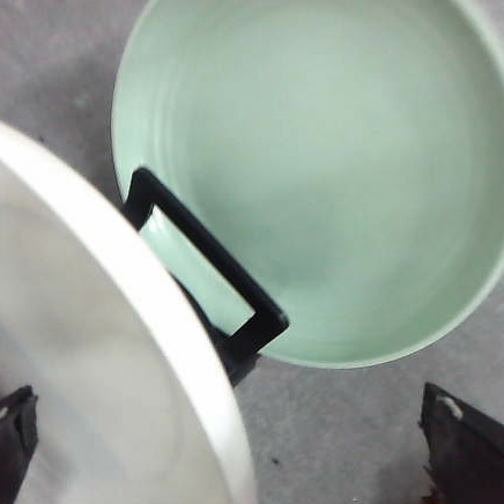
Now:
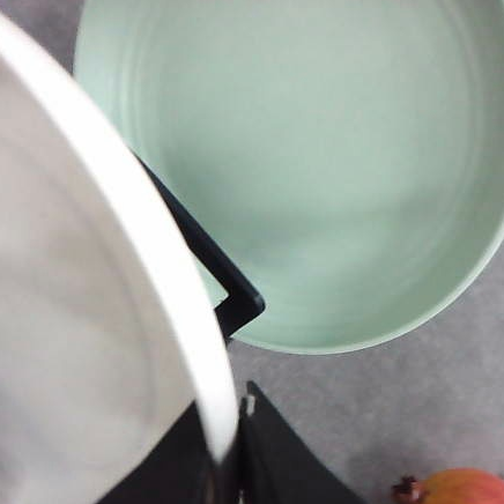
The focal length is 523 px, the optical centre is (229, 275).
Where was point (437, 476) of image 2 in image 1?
hidden
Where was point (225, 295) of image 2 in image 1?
[252, 313]
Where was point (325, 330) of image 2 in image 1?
[348, 343]
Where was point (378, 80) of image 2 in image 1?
[387, 111]
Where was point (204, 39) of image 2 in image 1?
[228, 82]
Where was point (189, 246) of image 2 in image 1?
[218, 267]
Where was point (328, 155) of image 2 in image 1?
[345, 180]
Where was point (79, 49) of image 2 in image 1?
[117, 95]
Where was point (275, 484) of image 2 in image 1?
on the gripper
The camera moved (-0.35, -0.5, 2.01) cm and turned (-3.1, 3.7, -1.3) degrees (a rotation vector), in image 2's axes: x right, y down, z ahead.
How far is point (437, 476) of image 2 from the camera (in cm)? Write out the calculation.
In image 1: hidden, so can't triangulate
Estimated depth ≈ 27.7 cm
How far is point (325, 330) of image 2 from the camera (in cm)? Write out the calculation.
In image 1: (348, 343)
Lens distortion: small
With the camera's turn undone = (348, 343) rotated by (3.1, -3.7, 1.3) degrees = (311, 316)
Shift in x = 311 − 325 = -14 px
Pixels from centre = 311 − 229 = 82 px
Depth = (focal length × move right − pixels from centre × move ahead) ÷ shift = (523 × (-0.35) − 82 × 2.01) ÷ (-14) = (-183.05 − 164.82) ÷ (-14) = -347.87 ÷ (-14) = 24.8 cm
